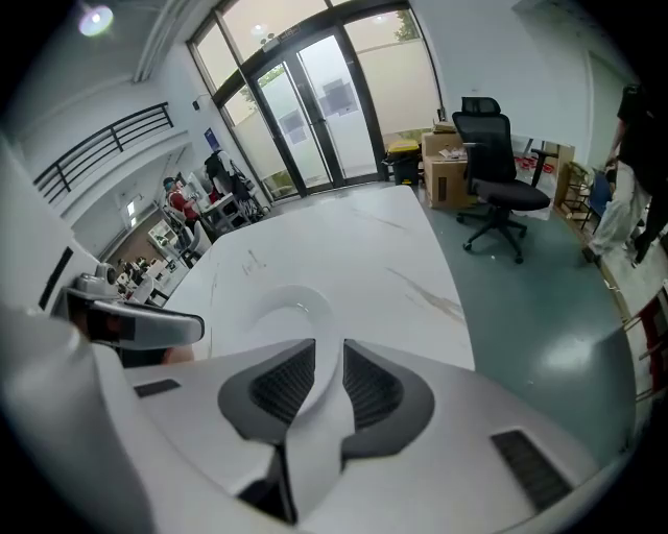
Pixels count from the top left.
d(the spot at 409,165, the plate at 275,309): 233.8 centimeters.
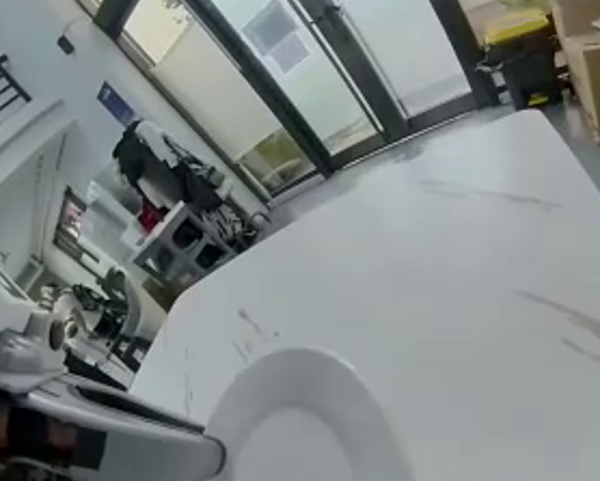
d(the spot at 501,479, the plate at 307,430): 9.0 centimeters.
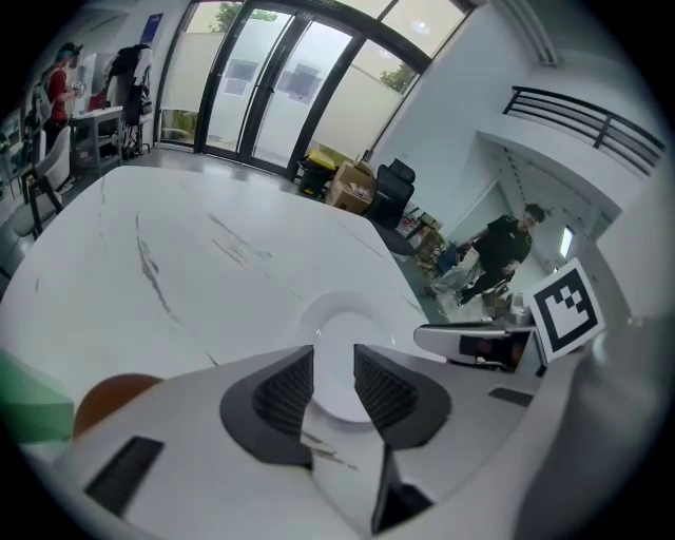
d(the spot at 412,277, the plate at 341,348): 255.8 centimeters.
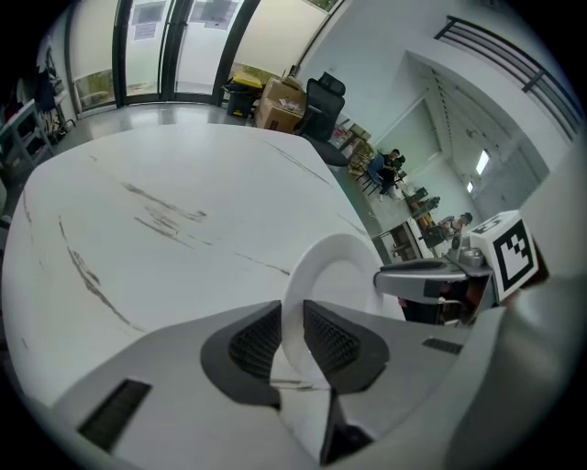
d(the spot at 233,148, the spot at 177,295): 23.2 centimeters.
